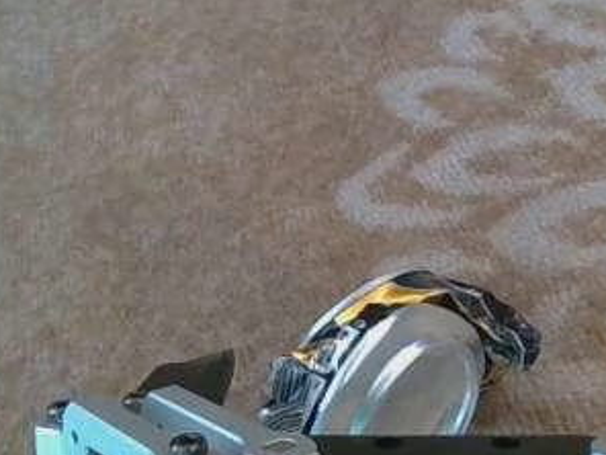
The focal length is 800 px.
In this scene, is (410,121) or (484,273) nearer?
(484,273)

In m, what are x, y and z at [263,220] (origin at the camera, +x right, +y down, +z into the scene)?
(-0.015, -0.003, 0.331)

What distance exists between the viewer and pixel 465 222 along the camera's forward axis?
0.296 metres

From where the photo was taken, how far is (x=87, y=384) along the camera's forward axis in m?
0.313

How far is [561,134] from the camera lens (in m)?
0.296

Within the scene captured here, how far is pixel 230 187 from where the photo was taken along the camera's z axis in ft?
1.137

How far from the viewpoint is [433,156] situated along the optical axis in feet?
1.038

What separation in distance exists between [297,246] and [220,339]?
4.6cm

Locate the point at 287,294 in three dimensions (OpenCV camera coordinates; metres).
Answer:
(-0.005, 0.025, 0.306)

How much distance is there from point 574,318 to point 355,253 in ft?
0.281

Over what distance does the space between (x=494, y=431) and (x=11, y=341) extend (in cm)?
19.7

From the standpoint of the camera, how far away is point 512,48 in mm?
331

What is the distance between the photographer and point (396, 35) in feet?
1.199

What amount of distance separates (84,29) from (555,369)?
323 millimetres

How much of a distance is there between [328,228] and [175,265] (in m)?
0.065

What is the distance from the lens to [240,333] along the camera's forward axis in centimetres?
30.4

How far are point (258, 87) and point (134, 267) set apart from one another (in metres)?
0.102

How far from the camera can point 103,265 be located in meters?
0.347

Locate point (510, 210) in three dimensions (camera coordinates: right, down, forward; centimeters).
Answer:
(7.7, -0.6, 29.0)
